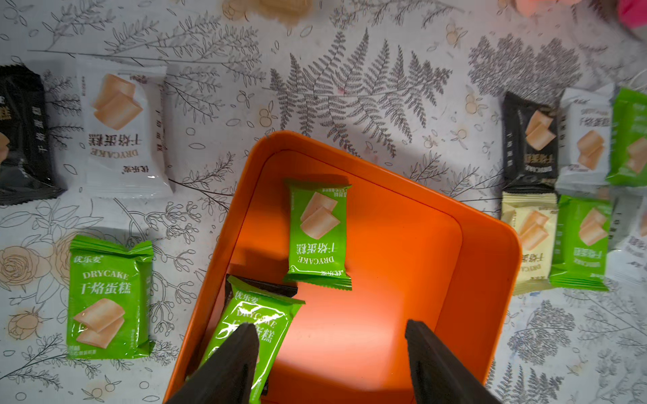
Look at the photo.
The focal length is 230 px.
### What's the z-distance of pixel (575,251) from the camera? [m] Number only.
0.206

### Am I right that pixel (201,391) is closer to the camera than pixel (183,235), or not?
Yes.

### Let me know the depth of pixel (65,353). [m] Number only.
0.165

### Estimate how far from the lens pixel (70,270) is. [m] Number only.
0.152

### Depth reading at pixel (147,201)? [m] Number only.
0.171

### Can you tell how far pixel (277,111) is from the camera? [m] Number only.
0.182

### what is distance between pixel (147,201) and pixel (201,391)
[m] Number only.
0.158

